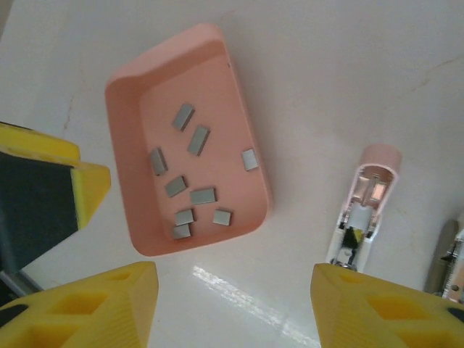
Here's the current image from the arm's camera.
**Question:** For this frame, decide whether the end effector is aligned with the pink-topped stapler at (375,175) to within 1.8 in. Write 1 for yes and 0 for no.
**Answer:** 0

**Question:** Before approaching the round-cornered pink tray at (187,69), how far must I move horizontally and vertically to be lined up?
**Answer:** Left 1.9 in and up 1.5 in.

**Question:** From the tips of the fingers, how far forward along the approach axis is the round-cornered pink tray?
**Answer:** ~9.4 in.

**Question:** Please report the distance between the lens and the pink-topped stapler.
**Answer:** ~6.5 in.

